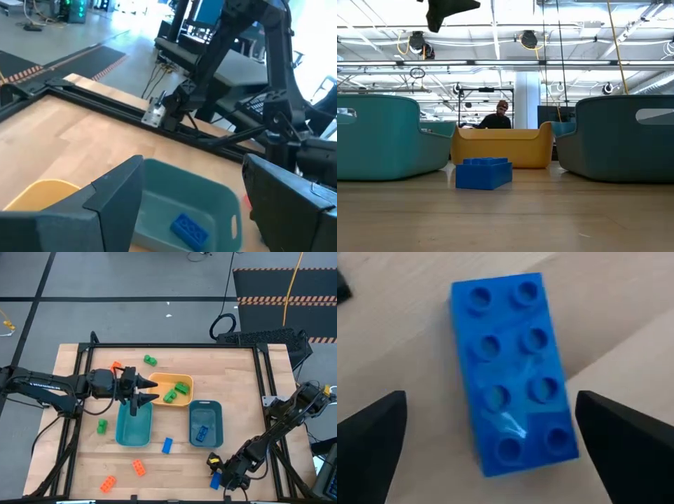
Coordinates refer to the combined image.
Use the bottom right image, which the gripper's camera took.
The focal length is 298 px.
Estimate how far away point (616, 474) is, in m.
0.082
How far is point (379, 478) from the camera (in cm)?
8.1
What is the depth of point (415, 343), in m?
0.109
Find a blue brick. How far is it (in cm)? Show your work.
Position in the image: (514, 372)
Edge pixels: (494, 278), (530, 468)
Span in the image = √((530 - 494)² + (468 - 278)²) = 193 px
Actual span ≈ 5.8 cm
Distance = focal length × actual span / span in the image = 298 × 5.8 / 193 = 9.0 cm
